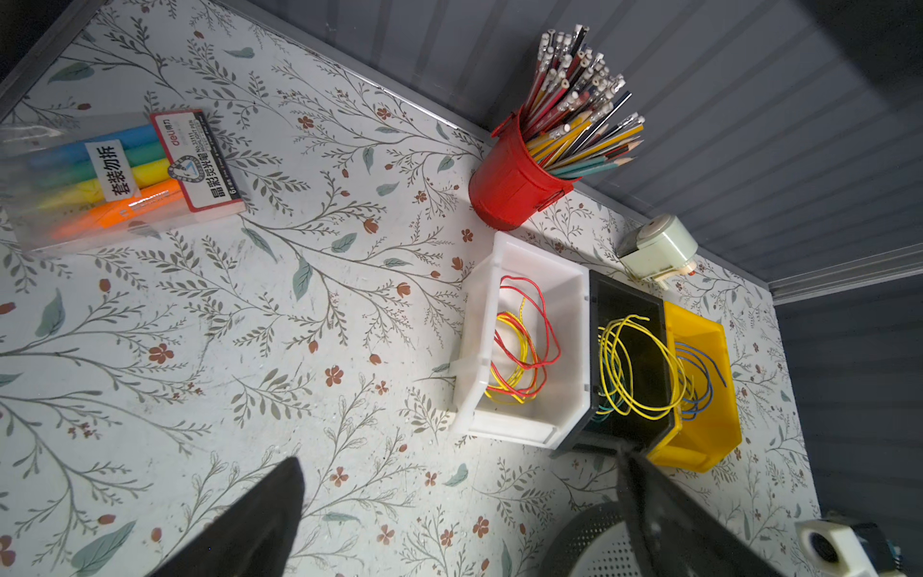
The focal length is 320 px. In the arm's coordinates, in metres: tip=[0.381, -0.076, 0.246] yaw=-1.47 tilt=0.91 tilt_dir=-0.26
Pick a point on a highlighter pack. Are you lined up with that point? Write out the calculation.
Highlighter pack: pixel (107, 181)
Where the gripper would land if it went straight down: (351, 441)
Gap right in the picture ≈ -0.205 m
Gap up in the picture ≈ 0.179 m
Picture right, in the arm's axes = (cos(yaw), sin(yaw)) = (cos(-1.47), sin(-1.47)) = (0.101, -0.995)
Picture up, in the arm's axes = (-sin(yaw), cos(yaw)) = (0.995, 0.101)
Move = gap right · picture right + gap up · picture up = -0.205 · (0.101, -0.995) + 0.179 · (0.995, 0.101) = (0.157, 0.222) m
Target = tip + move = (0.381, -0.076) + (0.157, 0.222) = (0.538, 0.146) m
Distance to move = √(0.157² + 0.222²) = 0.272 m
Lined up (within 0.02 m)? 0.272 ≥ 0.02, so no
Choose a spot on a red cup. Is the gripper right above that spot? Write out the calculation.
Red cup: pixel (511, 187)
Where the gripper would land if it went straight down: (351, 441)
Gap right in the picture ≈ 0.133 m
Gap up in the picture ≈ 0.242 m
Picture right, in the arm's axes = (cos(yaw), sin(yaw)) = (cos(-1.47), sin(-1.47)) = (0.101, -0.995)
Picture up, in the arm's axes = (-sin(yaw), cos(yaw)) = (0.995, 0.101)
Move = gap right · picture right + gap up · picture up = 0.133 · (0.101, -0.995) + 0.242 · (0.995, 0.101) = (0.254, -0.108) m
Target = tip + move = (0.381, -0.076) + (0.254, -0.108) = (0.635, -0.184) m
Distance to move = √(0.254² + (-0.108)²) = 0.276 m
Lined up (within 0.02 m)? 0.276 ≥ 0.02, so no
